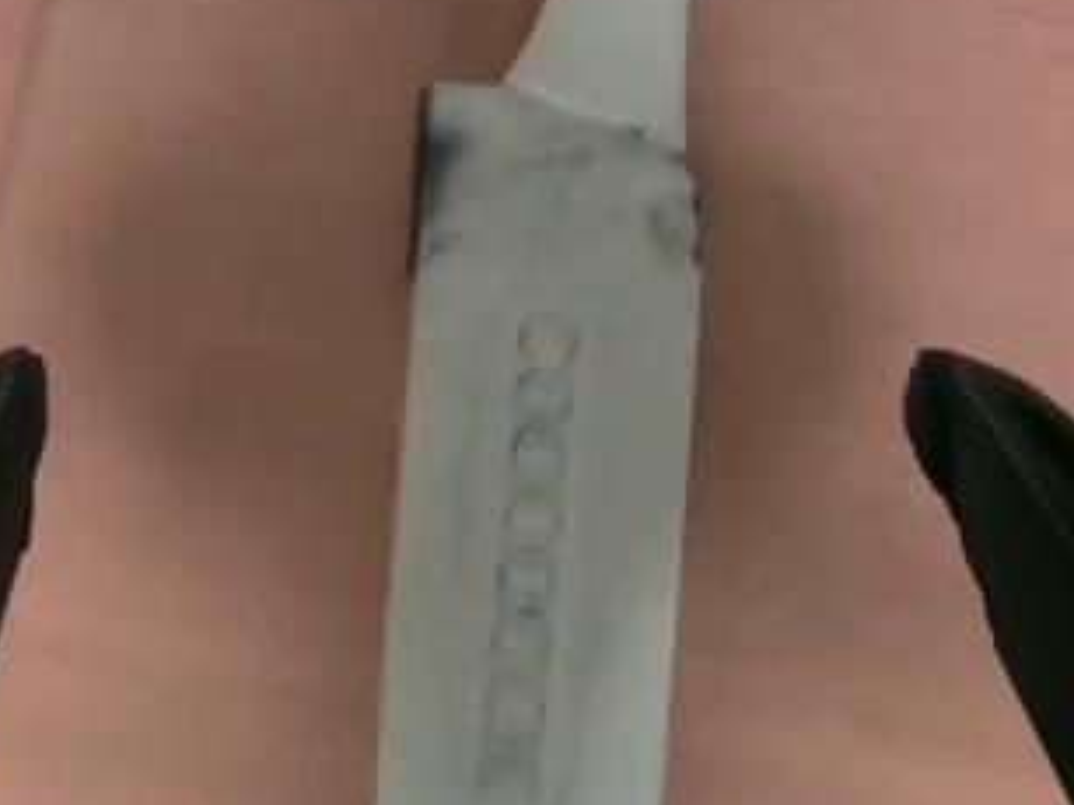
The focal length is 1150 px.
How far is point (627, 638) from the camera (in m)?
0.17
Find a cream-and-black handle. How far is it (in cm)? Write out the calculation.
Location: (550, 586)
Edge pixels: (406, 388), (696, 410)
Apparent size = √((696 - 406)² + (410 - 388)²) = 291 px
True size ≈ 4.5 cm
Depth = focal length × true size / apparent size = 1150 × 4.5 / 291 = 17.8 cm
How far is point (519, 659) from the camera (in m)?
0.17
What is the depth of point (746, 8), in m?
0.21
